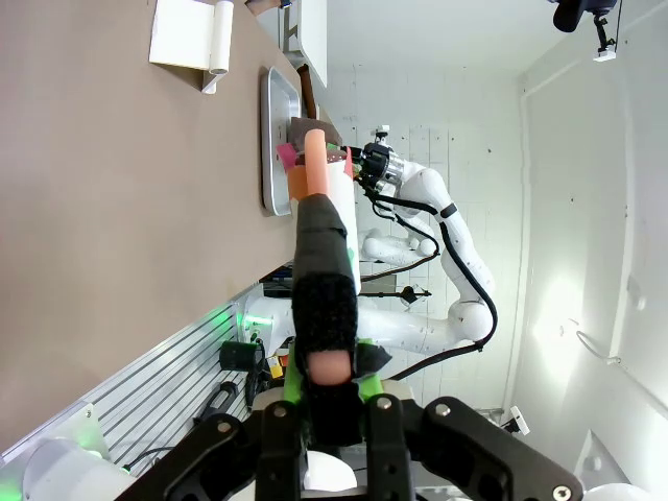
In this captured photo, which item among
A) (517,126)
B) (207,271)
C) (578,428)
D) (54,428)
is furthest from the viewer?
(517,126)

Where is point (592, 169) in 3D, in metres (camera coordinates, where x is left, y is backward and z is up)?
(-1.857, -2.297, 0.739)

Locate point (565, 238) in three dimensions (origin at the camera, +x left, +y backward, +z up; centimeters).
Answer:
(-190.2, -281.5, 26.3)

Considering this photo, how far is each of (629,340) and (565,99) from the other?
1.974m

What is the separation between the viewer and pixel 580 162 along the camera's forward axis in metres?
2.451

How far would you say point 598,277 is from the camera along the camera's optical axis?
2296 millimetres

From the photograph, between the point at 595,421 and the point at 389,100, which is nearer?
the point at 595,421

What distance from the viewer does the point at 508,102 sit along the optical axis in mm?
3452

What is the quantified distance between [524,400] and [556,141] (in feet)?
8.711

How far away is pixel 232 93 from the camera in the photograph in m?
0.629

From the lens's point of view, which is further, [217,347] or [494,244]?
[494,244]

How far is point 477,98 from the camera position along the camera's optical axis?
11.523 feet

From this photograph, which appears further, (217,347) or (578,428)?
(578,428)

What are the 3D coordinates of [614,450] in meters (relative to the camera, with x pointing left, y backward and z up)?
(-1.841, -1.859, -1.221)

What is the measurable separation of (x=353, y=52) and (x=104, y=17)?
11.665 ft

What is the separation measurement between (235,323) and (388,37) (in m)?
2.976

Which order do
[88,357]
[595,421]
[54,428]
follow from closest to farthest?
[88,357]
[54,428]
[595,421]

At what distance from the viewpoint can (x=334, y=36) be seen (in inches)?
115.71

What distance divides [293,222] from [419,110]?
10.251ft

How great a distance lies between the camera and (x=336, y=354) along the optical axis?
4.24 inches

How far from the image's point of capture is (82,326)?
30.0 cm

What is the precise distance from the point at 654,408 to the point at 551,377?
146.9cm

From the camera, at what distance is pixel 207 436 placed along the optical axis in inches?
3.64
